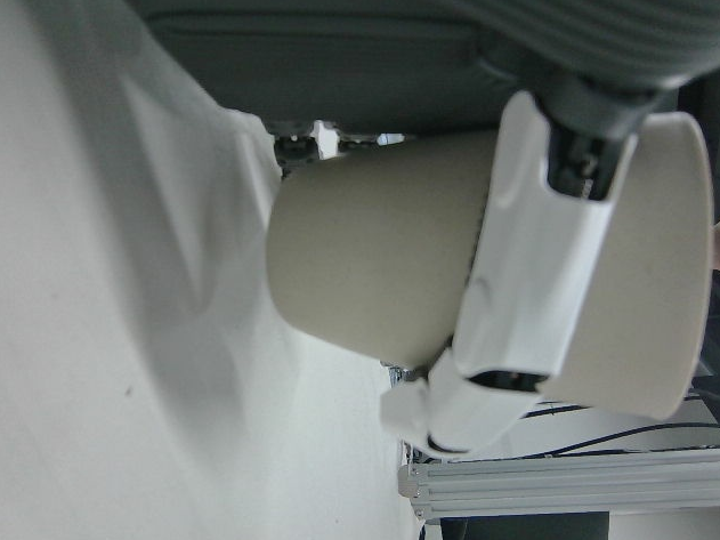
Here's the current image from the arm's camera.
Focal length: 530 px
Prompt: distance from camera to point [526, 142]?
Response: about 7.4 centimetres

Prompt: distance from camera to point [201, 199]?
Response: about 15.5 centimetres

Prompt: distance from camera to point [305, 134]?
Response: about 17.1 centimetres

Prompt: distance from camera to point [363, 295]?
Response: about 11.3 centimetres

Prompt: distance from camera to point [8, 57]?
Response: about 8.6 centimetres

Prompt: distance from camera to point [199, 486]?
Response: about 13.7 centimetres

